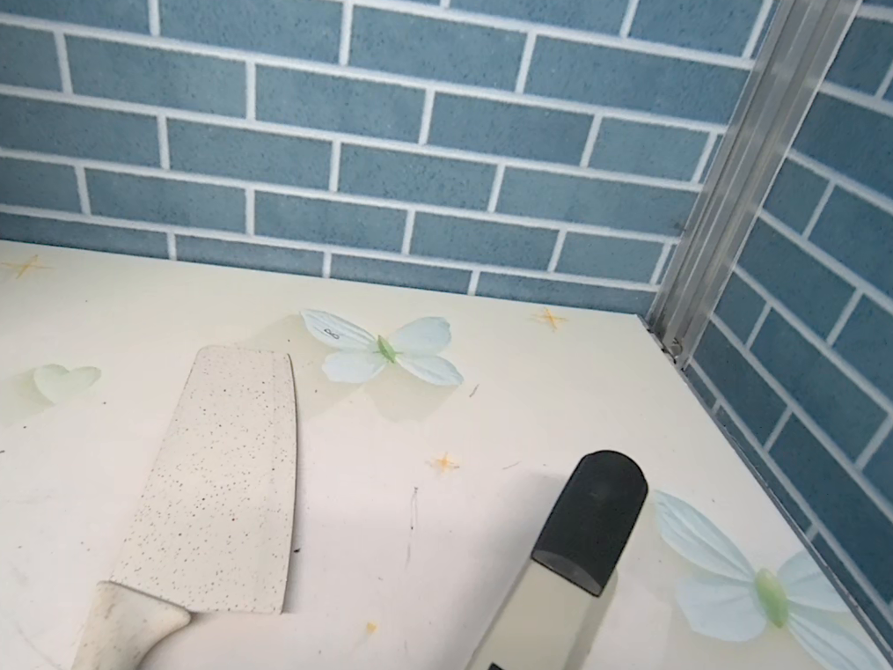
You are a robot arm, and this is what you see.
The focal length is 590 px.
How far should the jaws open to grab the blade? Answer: Around 7.3 centimetres, I'd say.
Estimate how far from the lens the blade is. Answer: Somewhere near 25.0 centimetres.
